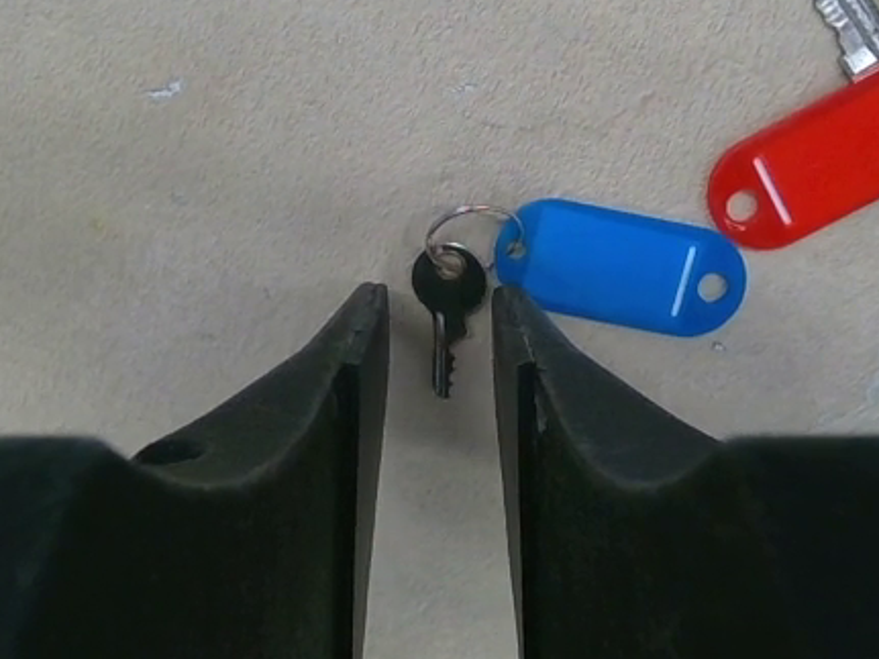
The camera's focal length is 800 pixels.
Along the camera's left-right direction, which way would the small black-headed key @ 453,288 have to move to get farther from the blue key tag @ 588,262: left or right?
left
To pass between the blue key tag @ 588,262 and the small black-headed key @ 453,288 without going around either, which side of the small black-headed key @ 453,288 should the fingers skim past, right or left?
right
